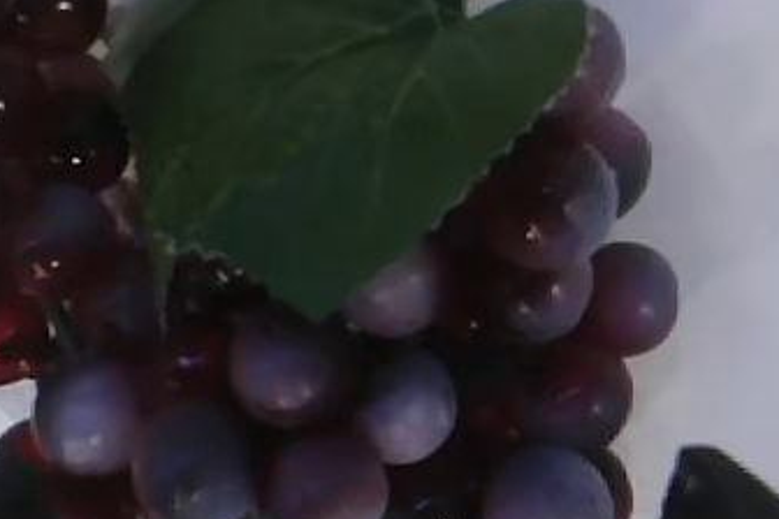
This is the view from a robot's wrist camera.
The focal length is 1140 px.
Keeping the green leaf at 323,105 where it is, which way must the grape at 545,508 be moved to reach it, right or left?
Answer:
Left.
To get to the grape at 545,508, what vertical direction in the photo does the green leaf at 323,105 need to move in?
Answer:
Down.
